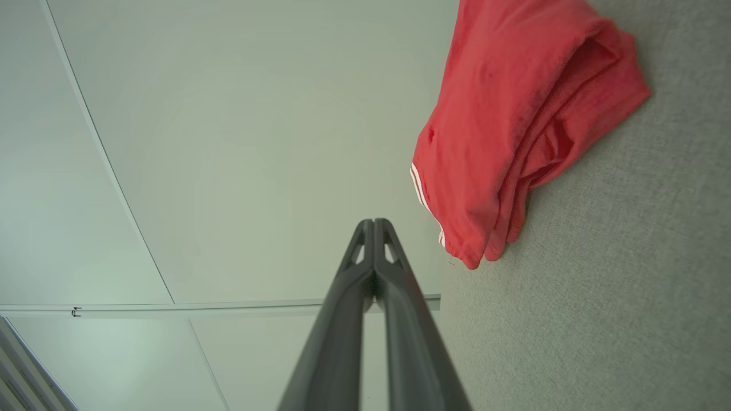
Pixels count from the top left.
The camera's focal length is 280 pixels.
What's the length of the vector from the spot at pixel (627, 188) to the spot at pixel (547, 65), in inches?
Estimated: 2.8 in.
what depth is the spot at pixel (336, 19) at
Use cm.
It's roughly 59.4 cm from the lens.
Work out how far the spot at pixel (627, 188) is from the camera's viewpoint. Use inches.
It's 5.2 in away.
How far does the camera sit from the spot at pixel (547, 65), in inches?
The depth is 5.1 in.
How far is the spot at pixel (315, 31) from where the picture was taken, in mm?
It's roughly 603 mm from the lens.
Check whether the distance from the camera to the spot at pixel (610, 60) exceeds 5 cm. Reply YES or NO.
YES
